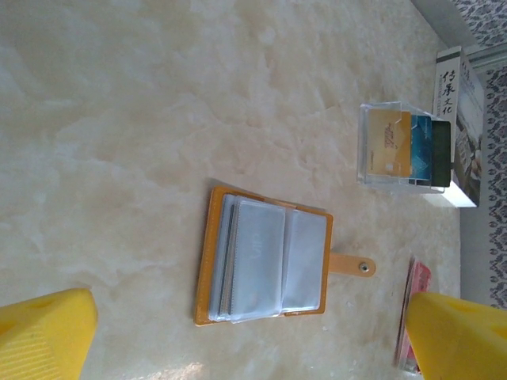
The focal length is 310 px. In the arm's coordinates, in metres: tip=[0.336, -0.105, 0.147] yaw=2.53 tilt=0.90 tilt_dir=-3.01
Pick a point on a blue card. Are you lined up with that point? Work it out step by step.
Blue card: pixel (421, 144)
Going straight down, the gripper lands at: (103, 263)
Error right in the image ≈ 0.368 m
Error up in the image ≈ 0.131 m
Image right, in the arm's axes = (cos(yaw), sin(yaw)) = (cos(2.53), sin(2.53)) = (-0.819, 0.574)
Image up, in the arm's axes = (-sin(yaw), cos(yaw)) = (-0.574, -0.819)
Move = error right × image right + error up × image up = 0.368 × (-0.819, 0.574) + 0.131 × (-0.574, -0.819) = (-0.377, 0.104) m
New position = tip + move = (0.336, -0.105) + (-0.377, 0.104) = (-0.041, -0.001) m
Length of the move = √((-0.377)² + 0.104²) = 0.391 m
Lined up (within 0.02 m)? 0.391 ≥ 0.02, so no
